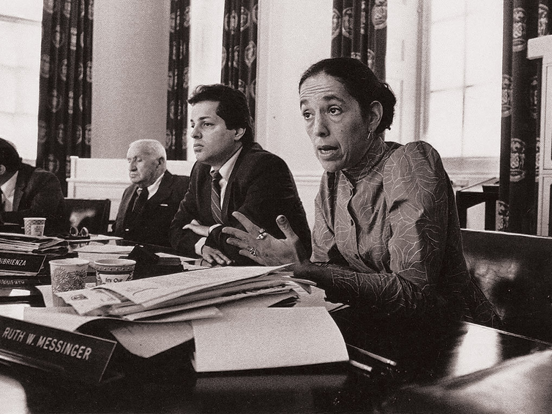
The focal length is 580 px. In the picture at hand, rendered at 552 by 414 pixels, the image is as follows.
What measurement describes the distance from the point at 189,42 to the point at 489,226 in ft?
11.7

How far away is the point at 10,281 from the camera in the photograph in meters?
1.32

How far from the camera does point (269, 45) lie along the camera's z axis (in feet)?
15.0

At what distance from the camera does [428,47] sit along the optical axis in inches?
144

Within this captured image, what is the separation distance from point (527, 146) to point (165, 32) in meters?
4.05

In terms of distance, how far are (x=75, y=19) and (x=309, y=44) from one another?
236 cm

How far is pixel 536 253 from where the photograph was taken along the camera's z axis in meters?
1.14

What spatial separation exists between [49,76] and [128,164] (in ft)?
3.73

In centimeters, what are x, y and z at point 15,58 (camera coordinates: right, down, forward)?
(-235, -134, 520)

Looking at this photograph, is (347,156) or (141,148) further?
(141,148)

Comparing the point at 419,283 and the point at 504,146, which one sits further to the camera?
the point at 504,146

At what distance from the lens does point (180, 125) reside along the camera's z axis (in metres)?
5.48

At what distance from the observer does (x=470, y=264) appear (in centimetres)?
132

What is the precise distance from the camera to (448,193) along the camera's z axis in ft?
4.28

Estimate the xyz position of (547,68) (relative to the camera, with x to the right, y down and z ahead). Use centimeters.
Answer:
(114, -58, 245)

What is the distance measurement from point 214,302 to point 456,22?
319 cm

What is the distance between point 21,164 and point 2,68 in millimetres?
2087

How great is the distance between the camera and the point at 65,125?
5187 millimetres

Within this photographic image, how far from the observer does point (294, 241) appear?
1.40m

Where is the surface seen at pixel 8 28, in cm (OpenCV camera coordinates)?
(-239, -159, 515)

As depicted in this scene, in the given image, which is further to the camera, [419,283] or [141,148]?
[141,148]

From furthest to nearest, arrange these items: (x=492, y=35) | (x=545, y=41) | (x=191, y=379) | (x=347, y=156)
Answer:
1. (x=492, y=35)
2. (x=545, y=41)
3. (x=347, y=156)
4. (x=191, y=379)

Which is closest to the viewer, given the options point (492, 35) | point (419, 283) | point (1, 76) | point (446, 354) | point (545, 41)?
point (446, 354)
